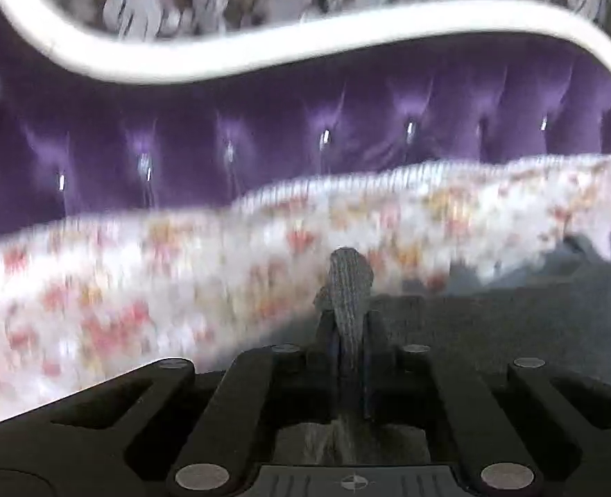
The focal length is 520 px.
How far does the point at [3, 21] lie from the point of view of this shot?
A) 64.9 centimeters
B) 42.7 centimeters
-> B
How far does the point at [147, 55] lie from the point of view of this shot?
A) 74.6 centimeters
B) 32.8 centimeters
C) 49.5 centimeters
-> C
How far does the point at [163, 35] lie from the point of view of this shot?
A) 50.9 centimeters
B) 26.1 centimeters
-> A
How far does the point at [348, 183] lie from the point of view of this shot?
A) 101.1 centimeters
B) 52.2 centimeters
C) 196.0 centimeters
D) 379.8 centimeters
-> B
